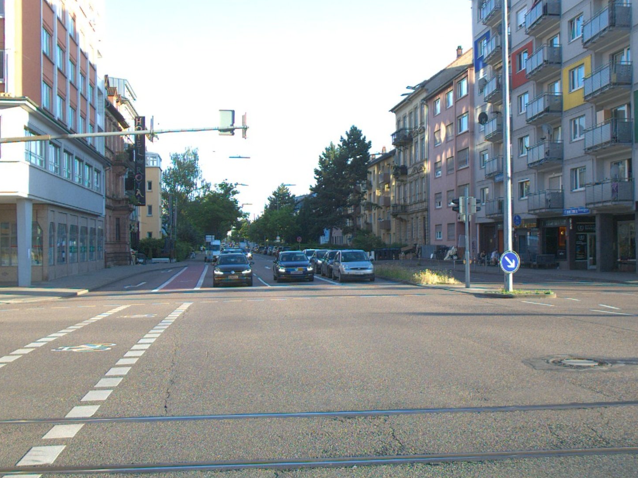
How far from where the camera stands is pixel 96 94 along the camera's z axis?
57.6 m

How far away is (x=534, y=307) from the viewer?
573 inches

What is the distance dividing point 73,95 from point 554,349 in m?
44.1

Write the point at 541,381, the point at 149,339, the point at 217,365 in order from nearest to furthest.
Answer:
the point at 541,381 < the point at 217,365 < the point at 149,339

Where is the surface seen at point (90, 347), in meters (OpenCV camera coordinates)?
(-3.22, 1.46, 10.14)

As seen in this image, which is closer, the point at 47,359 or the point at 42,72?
the point at 47,359

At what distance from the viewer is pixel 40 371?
27.4 ft

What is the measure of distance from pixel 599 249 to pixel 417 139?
36178 millimetres

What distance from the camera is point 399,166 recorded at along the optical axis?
79.0m

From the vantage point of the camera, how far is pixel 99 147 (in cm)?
5765

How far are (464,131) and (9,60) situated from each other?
36.4 meters

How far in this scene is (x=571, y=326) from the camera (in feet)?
37.2

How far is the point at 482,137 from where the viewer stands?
53.5m

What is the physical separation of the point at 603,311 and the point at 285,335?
21.6 ft

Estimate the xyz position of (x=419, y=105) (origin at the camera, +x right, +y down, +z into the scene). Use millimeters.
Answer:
(10253, -12936, 71500)

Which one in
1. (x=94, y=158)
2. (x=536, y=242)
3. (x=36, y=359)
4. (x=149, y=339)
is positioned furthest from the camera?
(x=94, y=158)

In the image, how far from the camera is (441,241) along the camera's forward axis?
216ft

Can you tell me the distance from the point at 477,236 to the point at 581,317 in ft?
149

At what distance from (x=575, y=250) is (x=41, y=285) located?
98.4ft

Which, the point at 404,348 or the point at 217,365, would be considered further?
the point at 404,348

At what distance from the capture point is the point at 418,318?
496 inches

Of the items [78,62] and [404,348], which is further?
[78,62]

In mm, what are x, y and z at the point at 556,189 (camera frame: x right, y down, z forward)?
(14430, -2854, 42562)
